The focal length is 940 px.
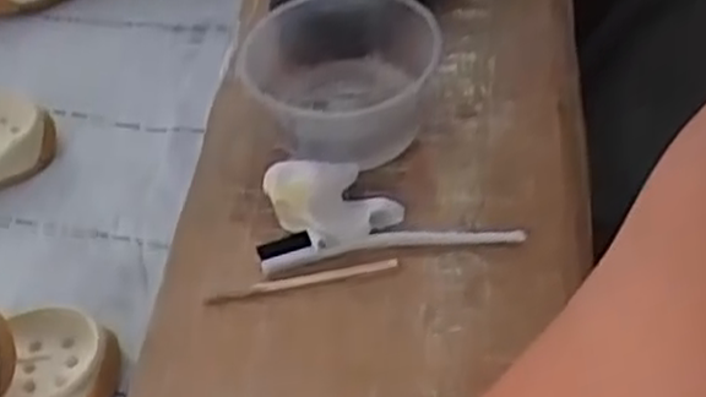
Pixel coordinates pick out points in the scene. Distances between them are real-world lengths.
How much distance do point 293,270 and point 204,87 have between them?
31.7 centimetres

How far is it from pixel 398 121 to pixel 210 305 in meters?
0.179

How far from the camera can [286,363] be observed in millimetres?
556

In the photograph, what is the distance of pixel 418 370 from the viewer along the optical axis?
1.826 feet

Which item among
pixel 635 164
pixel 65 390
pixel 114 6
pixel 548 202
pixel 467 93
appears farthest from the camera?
pixel 635 164

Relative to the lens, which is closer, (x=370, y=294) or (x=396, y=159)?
(x=370, y=294)

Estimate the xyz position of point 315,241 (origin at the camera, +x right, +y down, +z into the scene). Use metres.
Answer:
(-0.024, 0.028, 0.603)

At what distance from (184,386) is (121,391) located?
6.9cm

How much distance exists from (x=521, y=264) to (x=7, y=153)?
39.9cm

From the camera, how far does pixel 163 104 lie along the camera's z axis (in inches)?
35.92

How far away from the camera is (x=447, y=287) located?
591mm

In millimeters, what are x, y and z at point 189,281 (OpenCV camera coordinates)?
(-104, 53, 591)

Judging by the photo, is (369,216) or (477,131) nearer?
(369,216)

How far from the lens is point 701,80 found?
1242 millimetres

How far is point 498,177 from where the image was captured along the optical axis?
0.654 meters

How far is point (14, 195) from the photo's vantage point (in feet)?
2.345

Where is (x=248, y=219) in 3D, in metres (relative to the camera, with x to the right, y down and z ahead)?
(-0.071, 0.015, 0.629)

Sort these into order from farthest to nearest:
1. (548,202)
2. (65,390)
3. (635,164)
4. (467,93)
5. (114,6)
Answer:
(635,164) → (114,6) → (467,93) → (548,202) → (65,390)

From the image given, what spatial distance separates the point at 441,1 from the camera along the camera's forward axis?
76.4 cm

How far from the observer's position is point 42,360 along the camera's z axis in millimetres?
600

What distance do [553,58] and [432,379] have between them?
304mm

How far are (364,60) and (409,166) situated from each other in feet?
0.357

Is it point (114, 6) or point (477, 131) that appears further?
point (114, 6)
